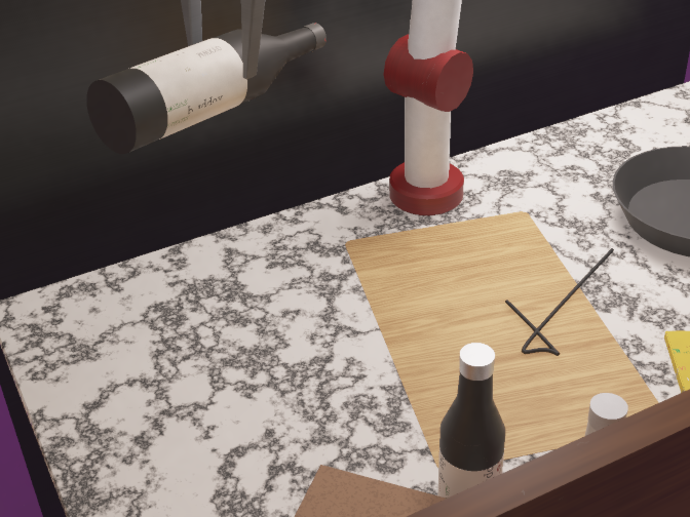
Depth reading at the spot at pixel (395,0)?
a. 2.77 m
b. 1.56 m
b.
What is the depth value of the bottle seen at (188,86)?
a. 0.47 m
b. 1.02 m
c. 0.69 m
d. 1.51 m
b.
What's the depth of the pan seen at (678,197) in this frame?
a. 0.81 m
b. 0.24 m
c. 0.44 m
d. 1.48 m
d.
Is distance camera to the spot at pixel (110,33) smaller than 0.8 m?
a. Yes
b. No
b.
